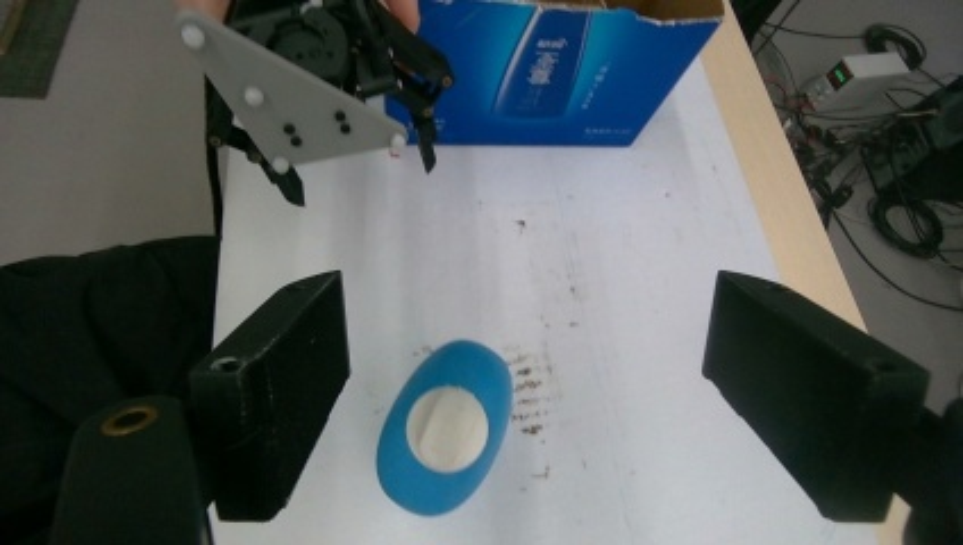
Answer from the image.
Find the distance between the bottle and the camera. Roughly is fine. Spell it out.
=> nineteen centimetres
What would a ruler say the bottle is, lengthwise? Roughly is fine. Spell it out.
=> eight centimetres
will need to grip the bottle, how wide is it
Roughly is fine. Spell it out.
=> five centimetres
